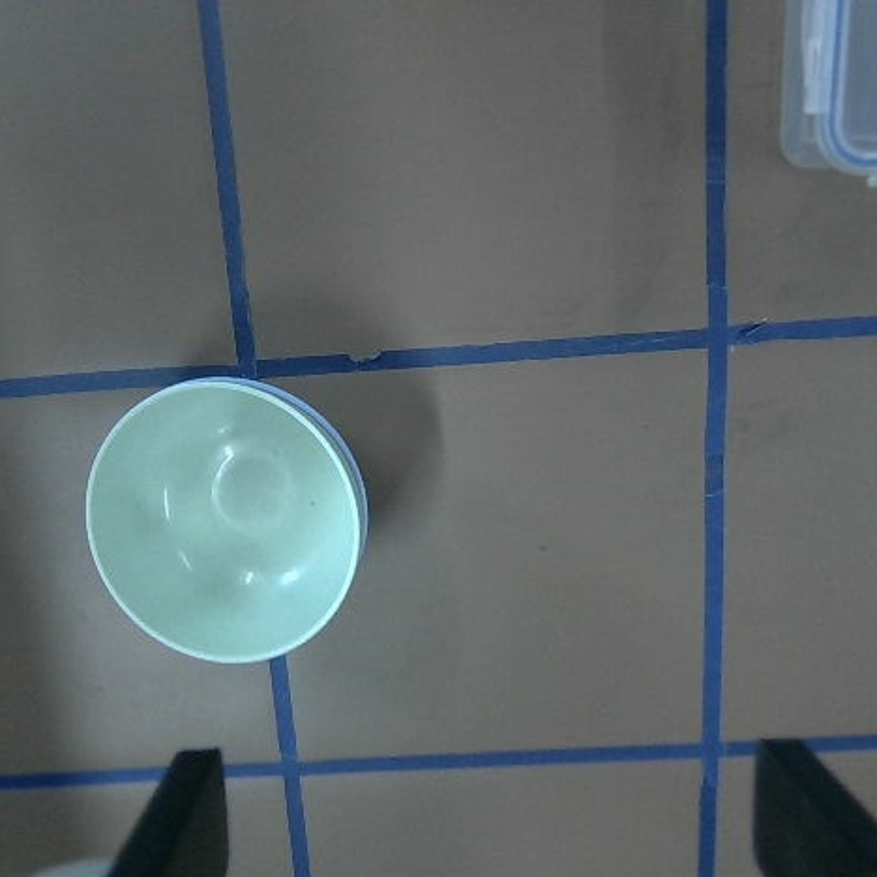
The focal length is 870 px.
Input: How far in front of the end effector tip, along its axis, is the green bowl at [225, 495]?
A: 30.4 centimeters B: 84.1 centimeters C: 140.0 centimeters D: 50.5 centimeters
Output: A
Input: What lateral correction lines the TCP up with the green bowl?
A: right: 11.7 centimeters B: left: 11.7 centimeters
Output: B
